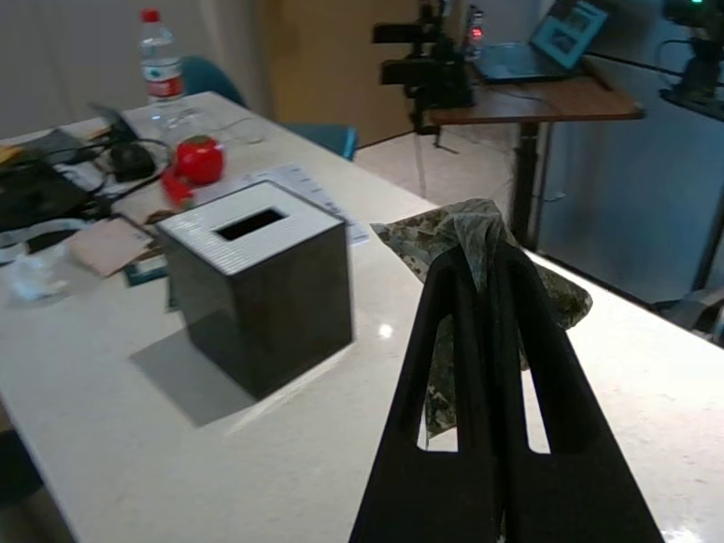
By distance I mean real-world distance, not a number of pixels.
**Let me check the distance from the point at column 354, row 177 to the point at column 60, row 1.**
5.5 ft.

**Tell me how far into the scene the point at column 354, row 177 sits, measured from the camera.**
3.4 ft.

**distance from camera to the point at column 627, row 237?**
5.8 ft.

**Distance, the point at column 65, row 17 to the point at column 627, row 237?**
6.6 ft.

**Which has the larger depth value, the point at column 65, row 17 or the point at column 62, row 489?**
The point at column 65, row 17.

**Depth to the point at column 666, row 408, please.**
1.8 ft.

